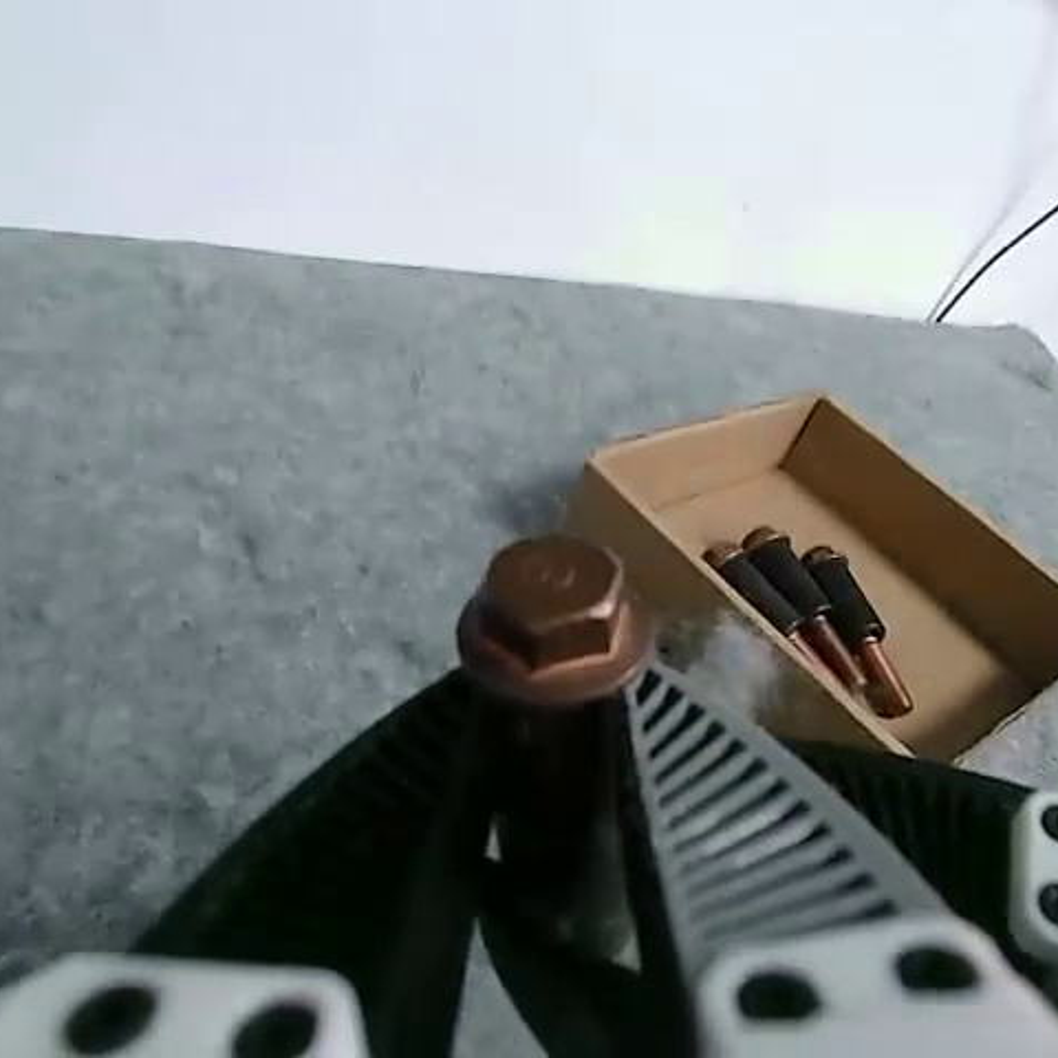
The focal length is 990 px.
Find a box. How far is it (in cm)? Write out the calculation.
Position in the image: (695, 435)
Endpoints: (640, 436), (1005, 720)
Size in pixels = sqrt((1005 - 640)**2 + (720 - 436)**2) = 462 px
Physical size ~ 18.3 cm
Depth = focal length * physical size / size in pixels = 990 * 18.3 / 462 = 39.2 cm
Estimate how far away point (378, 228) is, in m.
0.476
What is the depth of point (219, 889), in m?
0.091
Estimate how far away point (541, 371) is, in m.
0.447
